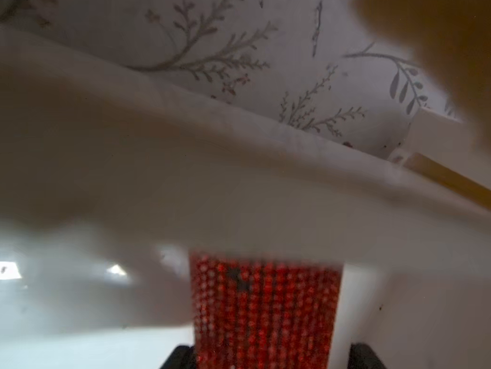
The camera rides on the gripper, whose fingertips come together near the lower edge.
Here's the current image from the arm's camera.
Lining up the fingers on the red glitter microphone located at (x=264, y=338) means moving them 0.004 metres left and 0.022 metres up.
